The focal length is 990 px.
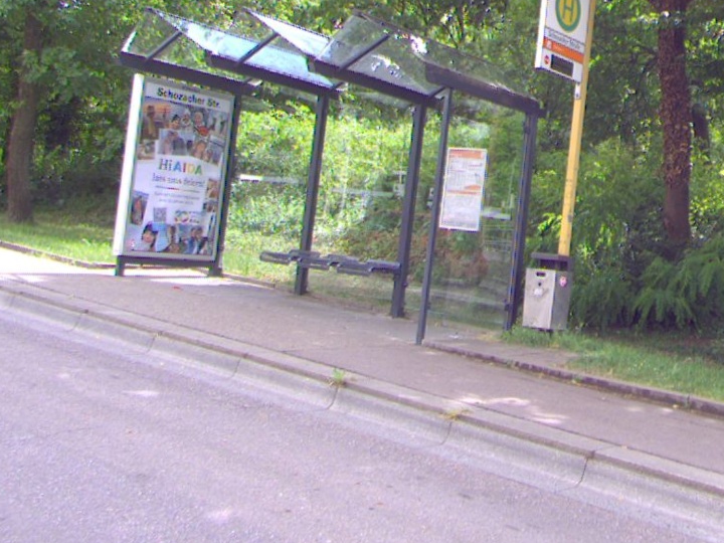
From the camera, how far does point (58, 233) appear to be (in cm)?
1709

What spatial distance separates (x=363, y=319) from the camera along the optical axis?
10714mm

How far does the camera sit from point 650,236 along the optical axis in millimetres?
14550

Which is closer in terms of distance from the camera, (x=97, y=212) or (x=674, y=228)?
(x=674, y=228)

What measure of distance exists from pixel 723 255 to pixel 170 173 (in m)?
6.72

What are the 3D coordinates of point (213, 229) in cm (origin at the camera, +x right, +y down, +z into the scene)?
(-172, -51, 1297)

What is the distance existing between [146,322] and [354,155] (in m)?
11.3

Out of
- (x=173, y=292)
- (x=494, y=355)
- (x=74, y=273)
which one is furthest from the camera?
(x=74, y=273)

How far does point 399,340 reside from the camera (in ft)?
30.8

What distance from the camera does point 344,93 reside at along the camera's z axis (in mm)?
12102

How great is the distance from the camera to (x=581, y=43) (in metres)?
9.53

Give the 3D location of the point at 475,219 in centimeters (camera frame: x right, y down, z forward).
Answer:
(118, -51, 1035)

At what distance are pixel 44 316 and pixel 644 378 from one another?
16.8 ft

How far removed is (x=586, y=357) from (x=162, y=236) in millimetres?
5835

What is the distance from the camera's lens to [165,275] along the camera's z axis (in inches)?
509

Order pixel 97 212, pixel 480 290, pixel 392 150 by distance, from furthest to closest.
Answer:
pixel 97 212
pixel 392 150
pixel 480 290

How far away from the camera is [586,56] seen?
9.59 meters

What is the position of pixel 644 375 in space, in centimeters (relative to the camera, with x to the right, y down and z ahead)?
(230, 84, 794)

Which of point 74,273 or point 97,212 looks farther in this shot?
point 97,212

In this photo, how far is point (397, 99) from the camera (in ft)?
35.6

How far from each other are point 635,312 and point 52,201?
1449cm

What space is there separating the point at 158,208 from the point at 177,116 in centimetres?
107
